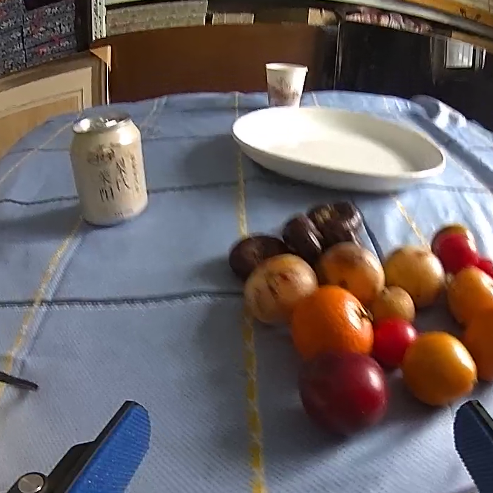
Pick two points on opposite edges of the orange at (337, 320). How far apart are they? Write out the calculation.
True size ≈ 4.1 cm
Endpoints: (290, 325), (370, 317)
Size in pixels = √((370 − 290)² + (325 − 317)²) = 80 px
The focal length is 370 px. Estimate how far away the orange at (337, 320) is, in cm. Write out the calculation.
Depth = focal length × true size ÷ size in pixels = 370 × 4.1 ÷ 80 = 19.0 cm
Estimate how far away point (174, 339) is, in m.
0.21
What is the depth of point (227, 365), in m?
0.20
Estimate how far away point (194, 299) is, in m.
0.24
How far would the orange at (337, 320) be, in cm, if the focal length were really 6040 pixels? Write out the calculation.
Depth = focal length × true size ÷ size in pixels = 6040 × 4.1 ÷ 80 = 309.5 cm
